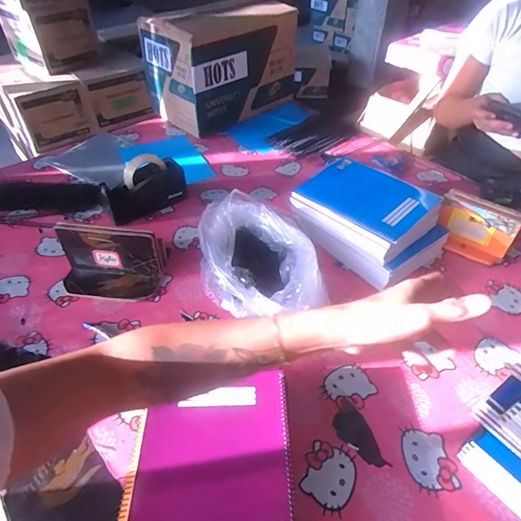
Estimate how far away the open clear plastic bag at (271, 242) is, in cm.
79.3
